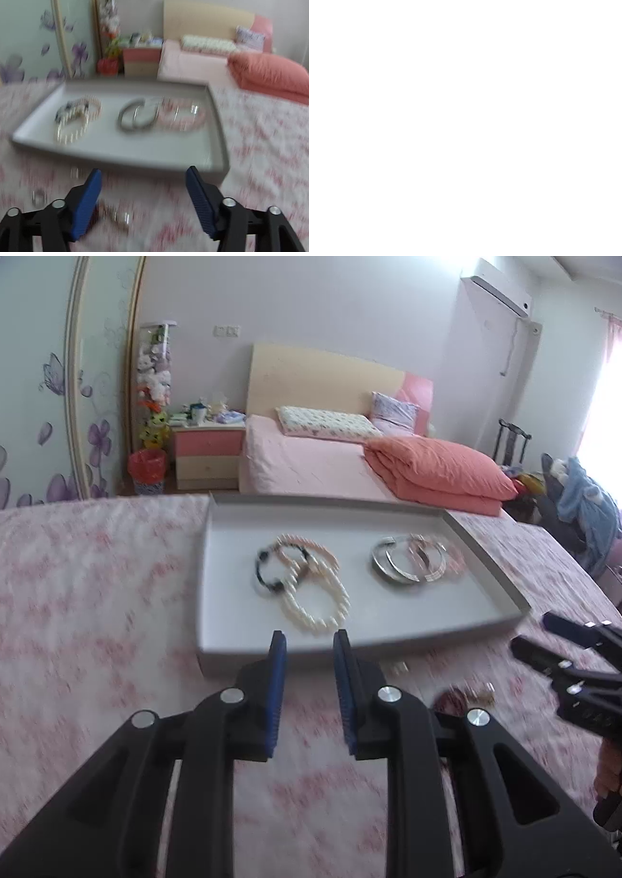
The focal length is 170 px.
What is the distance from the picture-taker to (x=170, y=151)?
0.227 meters

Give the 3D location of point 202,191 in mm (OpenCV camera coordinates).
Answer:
(27, 35, 84)

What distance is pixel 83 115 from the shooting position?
277 mm

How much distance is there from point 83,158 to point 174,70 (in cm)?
115.9

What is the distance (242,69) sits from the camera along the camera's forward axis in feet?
3.357

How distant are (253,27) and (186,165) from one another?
227.3 cm

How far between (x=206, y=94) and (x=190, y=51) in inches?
57.48

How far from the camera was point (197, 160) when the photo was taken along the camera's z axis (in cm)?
21.4

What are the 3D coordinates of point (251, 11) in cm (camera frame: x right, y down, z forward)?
(129.0, -147.4, 152.0)

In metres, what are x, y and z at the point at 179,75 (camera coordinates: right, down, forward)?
(0.186, -0.362, 1.153)

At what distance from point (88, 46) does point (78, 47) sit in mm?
256

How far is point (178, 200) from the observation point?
0.561 feet

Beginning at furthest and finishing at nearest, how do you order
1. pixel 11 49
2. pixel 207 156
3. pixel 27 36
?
pixel 27 36 > pixel 11 49 > pixel 207 156

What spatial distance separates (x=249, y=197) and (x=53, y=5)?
172.4 cm

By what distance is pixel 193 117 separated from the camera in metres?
0.279

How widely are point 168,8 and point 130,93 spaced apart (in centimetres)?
188.4

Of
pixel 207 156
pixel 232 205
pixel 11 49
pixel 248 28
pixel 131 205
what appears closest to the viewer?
pixel 232 205

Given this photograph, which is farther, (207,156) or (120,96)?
(120,96)

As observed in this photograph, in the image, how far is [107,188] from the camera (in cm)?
18.2

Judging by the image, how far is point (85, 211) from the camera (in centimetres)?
7.5

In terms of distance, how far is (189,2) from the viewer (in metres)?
1.566

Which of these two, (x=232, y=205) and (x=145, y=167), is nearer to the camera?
(x=232, y=205)

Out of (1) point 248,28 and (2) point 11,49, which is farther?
(1) point 248,28
